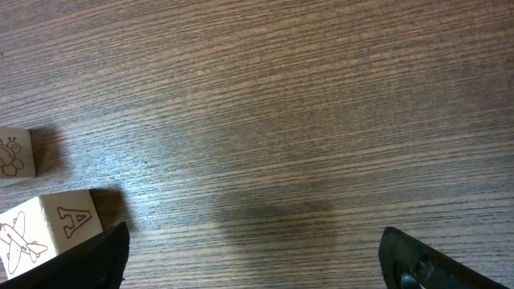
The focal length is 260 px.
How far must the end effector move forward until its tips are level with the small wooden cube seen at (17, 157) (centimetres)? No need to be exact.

Measured along the approach axis, the fingertips are short of the small wooden cube seen at (17, 157) by 5 cm.

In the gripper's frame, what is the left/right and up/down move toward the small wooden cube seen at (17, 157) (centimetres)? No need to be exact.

Lining the jaws up with the small wooden cube seen at (17, 157) requires a translation of 13 cm to the left and 0 cm up.

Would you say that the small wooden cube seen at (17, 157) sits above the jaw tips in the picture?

Yes.

